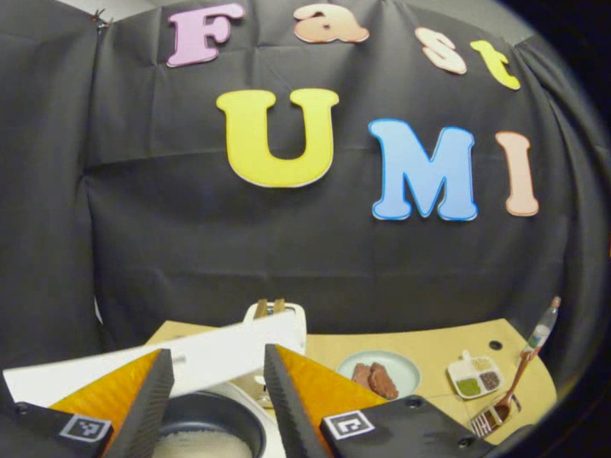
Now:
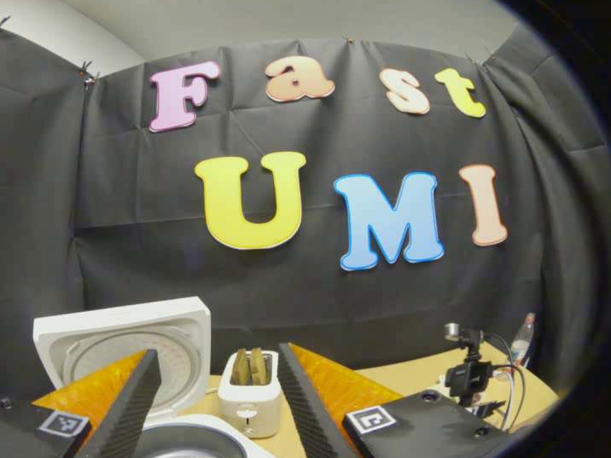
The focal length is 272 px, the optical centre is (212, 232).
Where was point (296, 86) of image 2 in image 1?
[327, 29]
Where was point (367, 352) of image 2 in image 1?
[390, 314]
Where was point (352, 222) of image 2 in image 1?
[386, 167]
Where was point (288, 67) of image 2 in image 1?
[318, 13]
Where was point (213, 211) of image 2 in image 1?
[236, 144]
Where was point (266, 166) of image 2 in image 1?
[295, 102]
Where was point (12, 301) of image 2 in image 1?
[14, 247]
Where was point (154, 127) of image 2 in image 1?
[171, 62]
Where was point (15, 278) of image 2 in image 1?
[19, 222]
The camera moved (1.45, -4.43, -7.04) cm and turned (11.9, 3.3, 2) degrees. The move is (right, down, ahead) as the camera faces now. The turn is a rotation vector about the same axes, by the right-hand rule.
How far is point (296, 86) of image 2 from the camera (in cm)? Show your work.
Same point in image 1: (327, 29)
Lens distortion: too large to triangulate
Depth by eye: about 83.1 cm
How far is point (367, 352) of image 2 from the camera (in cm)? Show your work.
Same point in image 1: (390, 314)
Lens distortion: too large to triangulate
Depth by eye: about 70.1 cm
